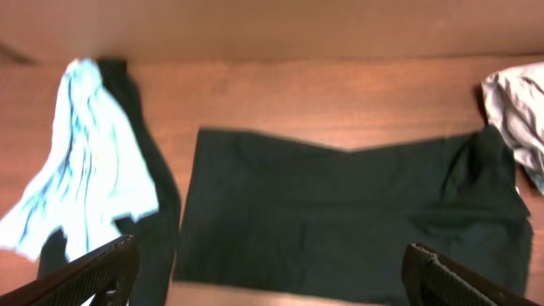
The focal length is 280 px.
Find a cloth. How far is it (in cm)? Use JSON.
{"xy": [91, 187], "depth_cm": 47.7}
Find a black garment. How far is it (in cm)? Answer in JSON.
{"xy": [307, 215], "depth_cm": 50.8}
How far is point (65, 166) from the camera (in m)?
0.494
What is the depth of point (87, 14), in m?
0.462
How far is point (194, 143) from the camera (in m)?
0.551
